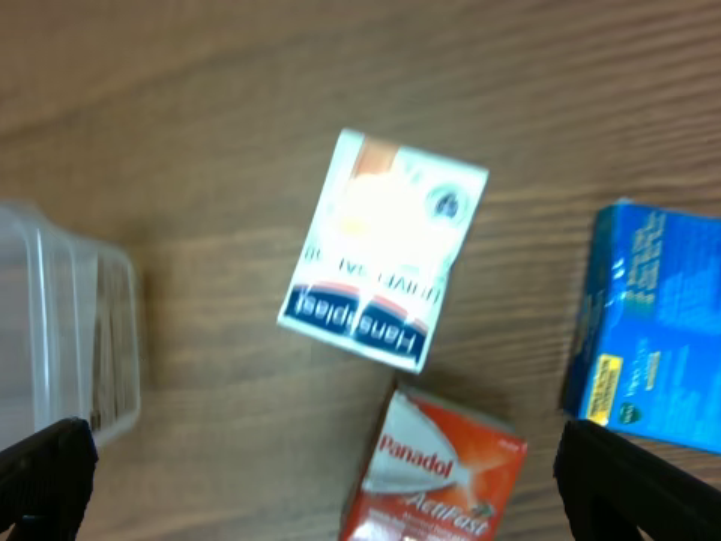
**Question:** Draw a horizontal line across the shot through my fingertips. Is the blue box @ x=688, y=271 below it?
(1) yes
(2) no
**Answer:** 2

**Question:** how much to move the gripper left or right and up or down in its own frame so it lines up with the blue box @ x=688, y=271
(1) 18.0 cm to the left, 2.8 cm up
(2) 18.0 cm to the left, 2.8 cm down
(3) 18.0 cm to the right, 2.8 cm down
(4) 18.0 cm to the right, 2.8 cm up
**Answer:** 3

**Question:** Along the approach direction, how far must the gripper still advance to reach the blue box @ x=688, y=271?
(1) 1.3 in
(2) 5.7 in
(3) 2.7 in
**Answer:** 2

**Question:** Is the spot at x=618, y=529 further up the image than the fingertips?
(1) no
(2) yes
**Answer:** 1

